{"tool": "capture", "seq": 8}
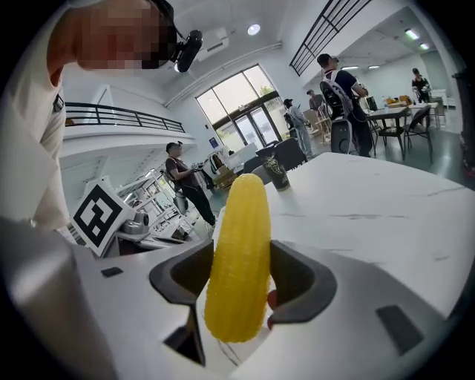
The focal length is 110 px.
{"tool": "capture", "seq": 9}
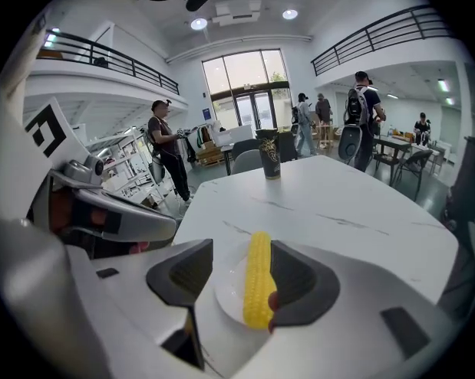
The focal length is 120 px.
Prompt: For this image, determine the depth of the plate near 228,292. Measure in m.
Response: 0.15 m

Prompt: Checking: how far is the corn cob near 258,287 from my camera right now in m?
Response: 0.14 m

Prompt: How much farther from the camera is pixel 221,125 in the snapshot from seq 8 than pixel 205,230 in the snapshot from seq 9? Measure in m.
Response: 4.39 m

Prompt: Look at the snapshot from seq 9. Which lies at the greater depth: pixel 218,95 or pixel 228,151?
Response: Pixel 218,95

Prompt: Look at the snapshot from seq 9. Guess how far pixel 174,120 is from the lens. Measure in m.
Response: 4.27 m

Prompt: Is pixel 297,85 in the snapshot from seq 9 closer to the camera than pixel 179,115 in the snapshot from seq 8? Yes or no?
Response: Yes

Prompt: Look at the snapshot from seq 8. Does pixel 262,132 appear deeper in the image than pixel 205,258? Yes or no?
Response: Yes

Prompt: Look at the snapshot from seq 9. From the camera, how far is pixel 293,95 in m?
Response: 3.62 m

